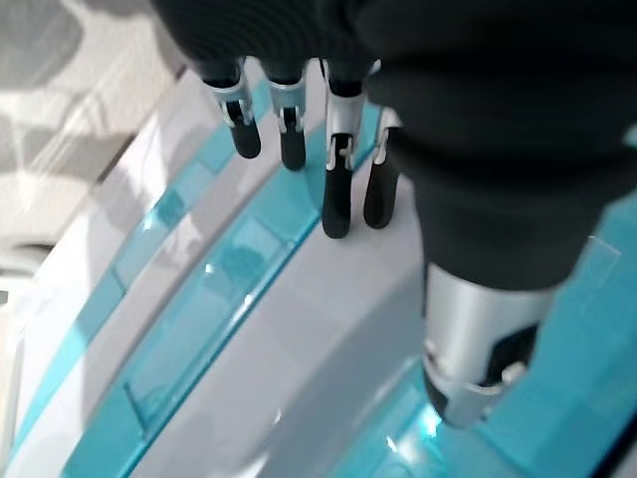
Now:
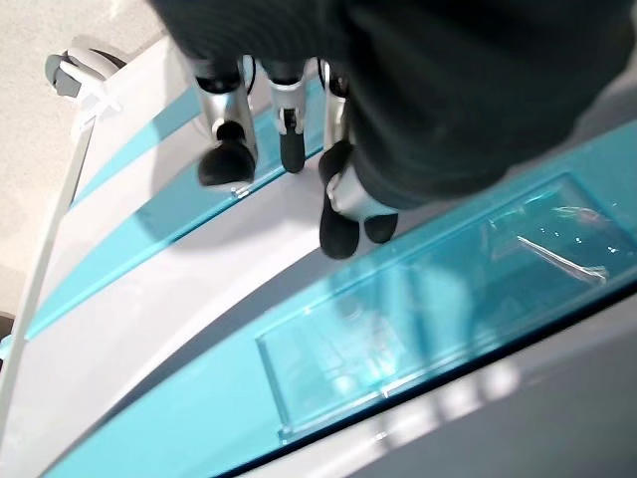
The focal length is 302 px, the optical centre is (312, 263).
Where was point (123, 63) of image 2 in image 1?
[51, 246]
